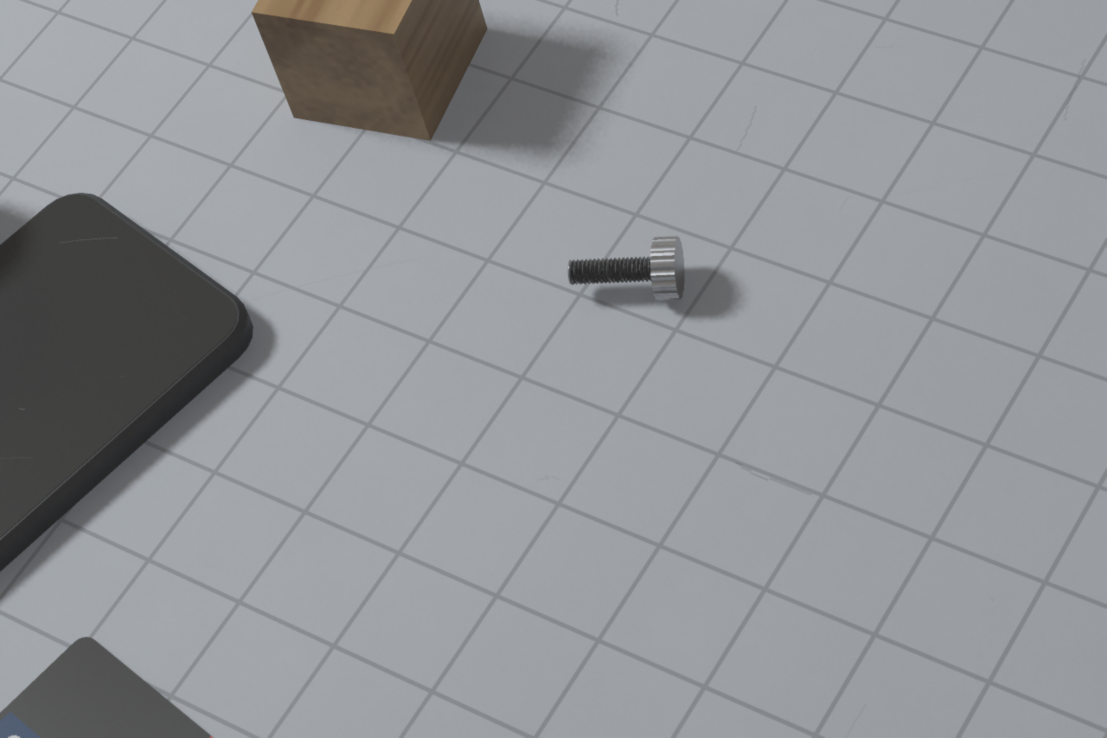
Along the camera's viewing axis, the point at (0, 497) is 59 centimetres out.
The camera sees the bolt located at (636, 269) at a depth of 59 centimetres.
The direct distance between the block located at (371, 59) and the bolt located at (636, 269) works out to 9 centimetres.
Straight-line distance, the point at (156, 699) to the point at (655, 170): 17 centimetres.
Looking through the camera, the block located at (371, 59) is about 62 centimetres away.
Looking at the point at (417, 38) and the point at (933, 572), the one further back is the point at (417, 38).
The estimated distance from the point at (417, 38) to the point at (933, 572) is 18 centimetres.
The camera is separated from the point at (655, 170) by 62 centimetres.
